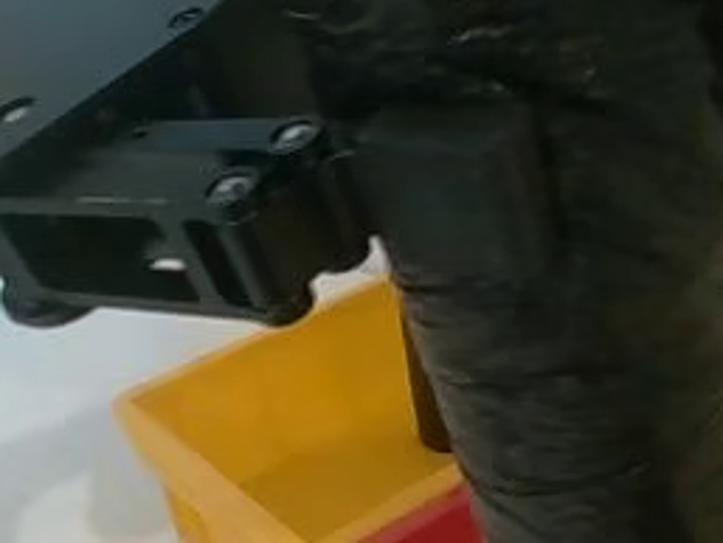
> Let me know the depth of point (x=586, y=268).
12.9 centimeters
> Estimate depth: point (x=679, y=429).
14.3 centimeters
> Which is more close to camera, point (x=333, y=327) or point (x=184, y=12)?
point (x=184, y=12)
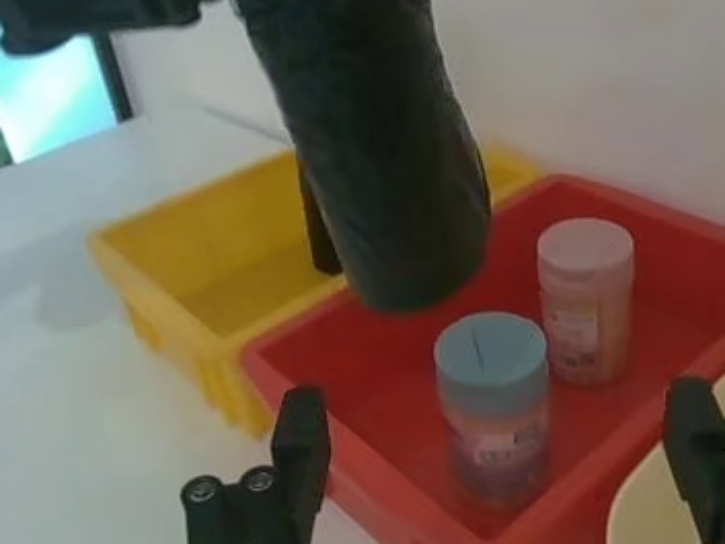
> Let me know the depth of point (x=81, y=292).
59.9 centimeters
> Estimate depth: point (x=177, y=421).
47.7 centimeters
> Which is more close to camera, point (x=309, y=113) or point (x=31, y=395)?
point (x=309, y=113)
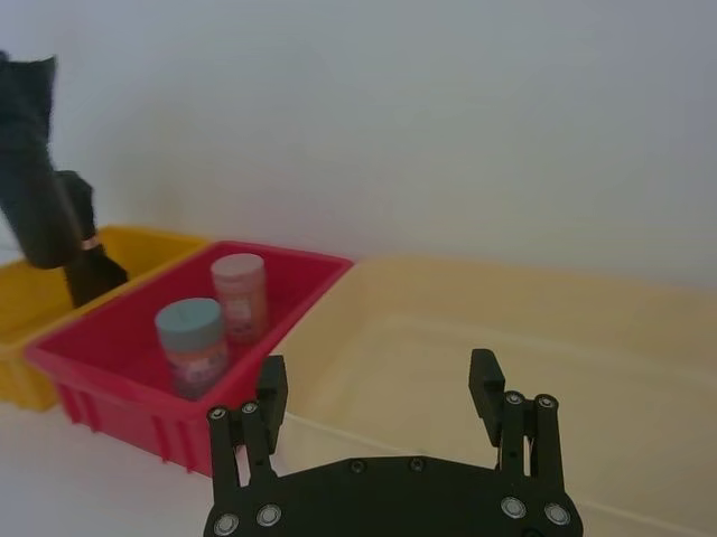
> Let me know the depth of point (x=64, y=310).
51.4 centimeters
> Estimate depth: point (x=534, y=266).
41.8 centimeters
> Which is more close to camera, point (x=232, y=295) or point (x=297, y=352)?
point (x=297, y=352)
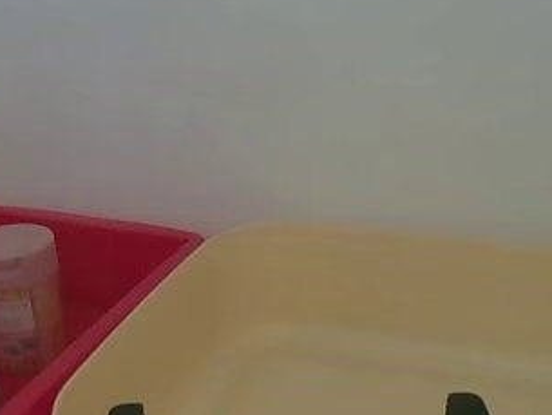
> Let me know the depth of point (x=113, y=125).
48.0 centimeters
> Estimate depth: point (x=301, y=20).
42.0 centimeters
